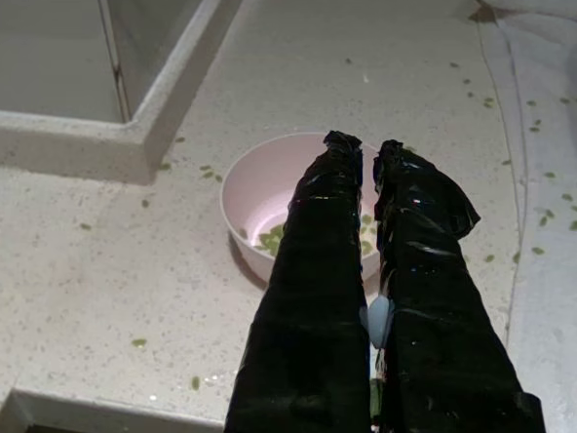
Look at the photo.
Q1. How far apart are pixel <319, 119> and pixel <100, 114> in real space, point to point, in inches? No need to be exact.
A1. 7 in

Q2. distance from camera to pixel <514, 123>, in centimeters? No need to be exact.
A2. 53 cm

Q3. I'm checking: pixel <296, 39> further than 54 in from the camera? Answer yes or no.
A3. no

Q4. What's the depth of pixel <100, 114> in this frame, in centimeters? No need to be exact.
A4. 45 cm

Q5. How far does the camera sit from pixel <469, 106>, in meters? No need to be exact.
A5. 0.55 m

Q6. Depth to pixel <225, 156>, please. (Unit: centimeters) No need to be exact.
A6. 50 cm

